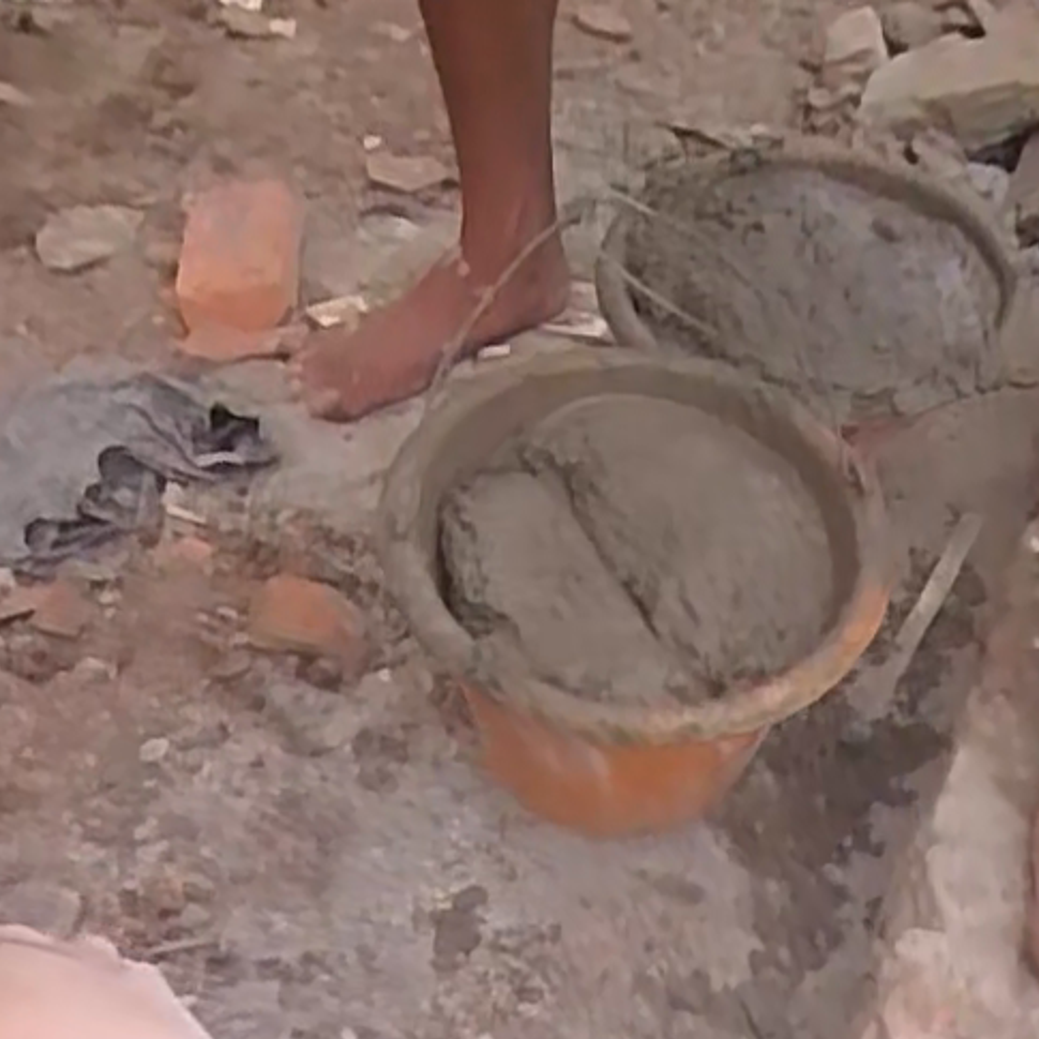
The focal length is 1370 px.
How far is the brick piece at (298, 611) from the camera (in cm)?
83.1
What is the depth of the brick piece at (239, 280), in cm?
108.8
